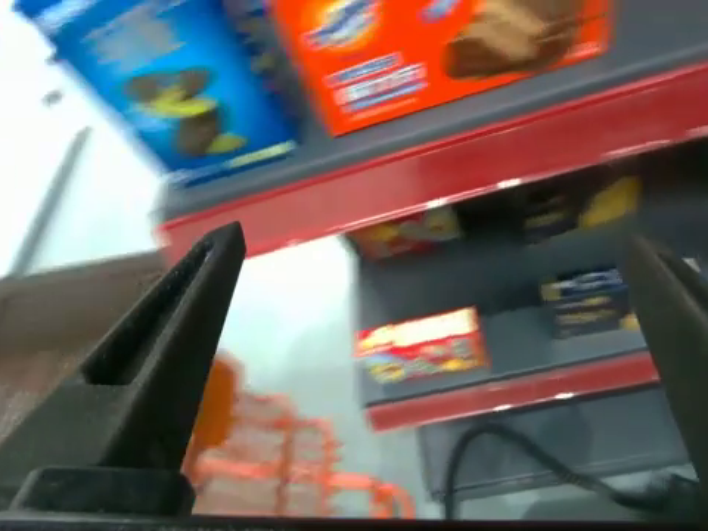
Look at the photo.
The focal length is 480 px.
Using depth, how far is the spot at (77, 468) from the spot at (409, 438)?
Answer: 116.5 centimetres
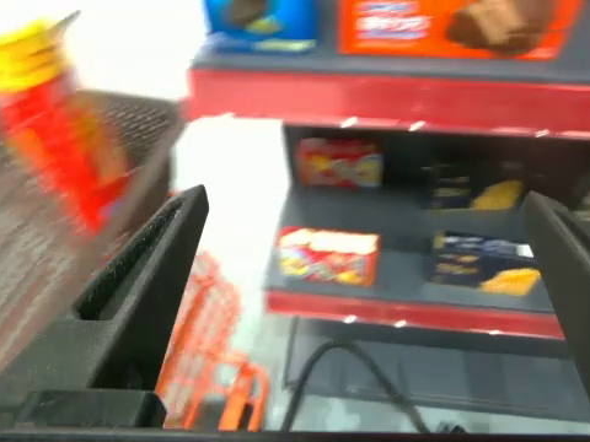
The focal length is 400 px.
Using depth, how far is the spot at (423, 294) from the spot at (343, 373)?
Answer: 47.1 centimetres
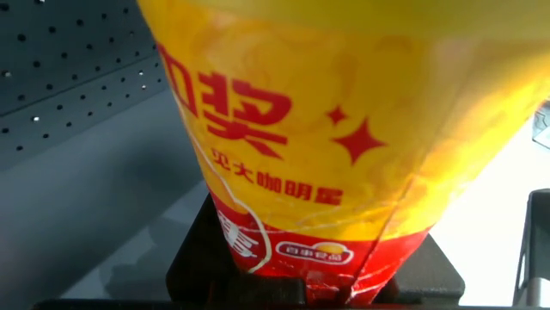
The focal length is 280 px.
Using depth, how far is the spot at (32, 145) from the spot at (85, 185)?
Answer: 7.2 centimetres
